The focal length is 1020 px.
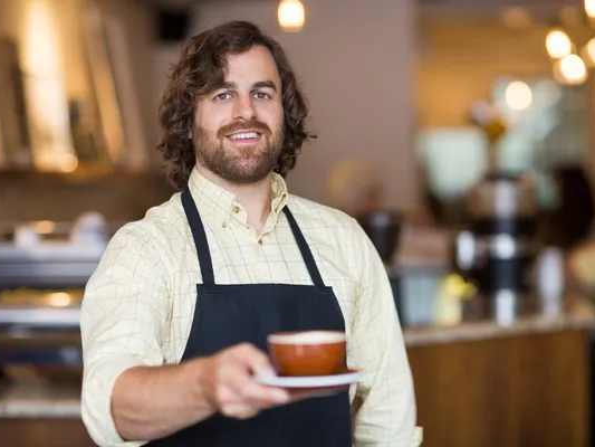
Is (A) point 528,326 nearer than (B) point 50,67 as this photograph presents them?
Yes

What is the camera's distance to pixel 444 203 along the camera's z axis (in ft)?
36.8

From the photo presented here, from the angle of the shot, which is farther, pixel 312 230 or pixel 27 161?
pixel 27 161

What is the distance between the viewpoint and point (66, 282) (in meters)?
3.33

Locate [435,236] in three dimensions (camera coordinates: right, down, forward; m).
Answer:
(0.89, 0.08, 6.58)

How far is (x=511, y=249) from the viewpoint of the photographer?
4390 millimetres

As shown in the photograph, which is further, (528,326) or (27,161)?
(27,161)

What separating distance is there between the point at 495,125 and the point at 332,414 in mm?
4046

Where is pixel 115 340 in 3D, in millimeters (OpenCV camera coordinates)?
(-290, 186, 1629)

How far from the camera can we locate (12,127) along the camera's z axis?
4.87 metres

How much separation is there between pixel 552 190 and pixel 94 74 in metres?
6.09

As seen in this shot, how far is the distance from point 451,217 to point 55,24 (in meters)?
6.21

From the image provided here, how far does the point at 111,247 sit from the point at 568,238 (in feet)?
15.3

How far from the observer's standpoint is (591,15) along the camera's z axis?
383cm

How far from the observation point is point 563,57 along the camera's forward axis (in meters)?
5.95

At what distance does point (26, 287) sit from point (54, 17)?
9.16 feet

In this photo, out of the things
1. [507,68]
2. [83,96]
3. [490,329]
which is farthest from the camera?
[507,68]

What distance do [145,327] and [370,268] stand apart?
0.56 metres

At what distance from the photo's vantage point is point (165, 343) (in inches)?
70.9

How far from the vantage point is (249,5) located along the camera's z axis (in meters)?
7.91

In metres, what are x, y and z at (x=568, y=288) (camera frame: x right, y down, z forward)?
(1.21, 0.29, 4.54)

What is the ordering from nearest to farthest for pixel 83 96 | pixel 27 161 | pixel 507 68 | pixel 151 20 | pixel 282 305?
pixel 282 305, pixel 27 161, pixel 83 96, pixel 151 20, pixel 507 68

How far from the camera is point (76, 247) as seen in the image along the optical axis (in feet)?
10.9
